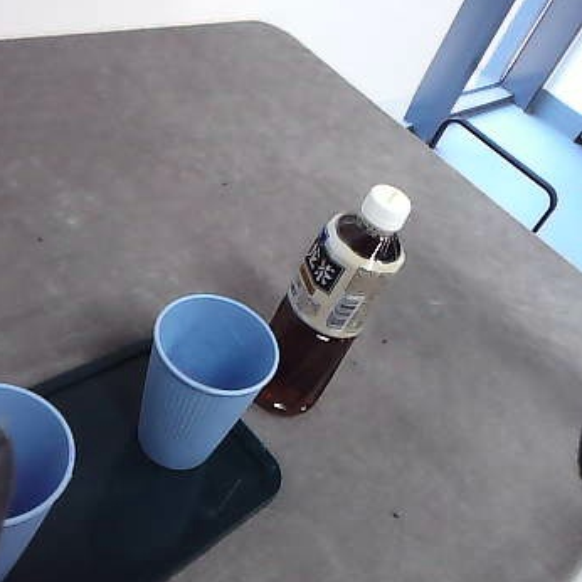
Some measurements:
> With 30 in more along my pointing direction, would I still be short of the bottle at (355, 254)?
Nope
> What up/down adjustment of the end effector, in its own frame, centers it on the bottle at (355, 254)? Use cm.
10.8 cm down
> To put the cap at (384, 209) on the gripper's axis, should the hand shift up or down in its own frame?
Down
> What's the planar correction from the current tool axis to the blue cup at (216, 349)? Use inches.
2.4 in to the left / 7.0 in down
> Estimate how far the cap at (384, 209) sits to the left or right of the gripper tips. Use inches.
2.3 in to the right
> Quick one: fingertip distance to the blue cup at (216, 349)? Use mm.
433 mm
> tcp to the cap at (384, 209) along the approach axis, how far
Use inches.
15.7 in
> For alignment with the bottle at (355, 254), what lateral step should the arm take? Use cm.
3.9 cm to the right
